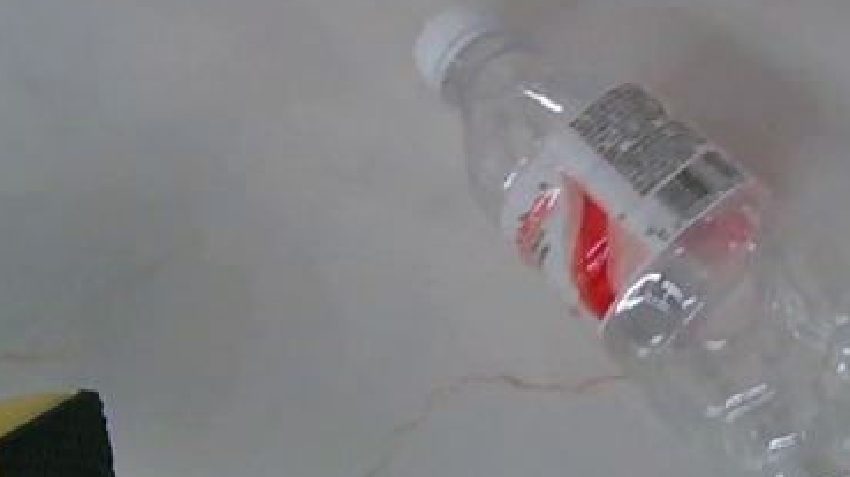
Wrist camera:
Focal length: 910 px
end effector lateral offset to the bottle at column 809, row 406 = 7.9 cm to the right
fingertip approach distance the bottle at column 809, row 406 = 13.3 cm
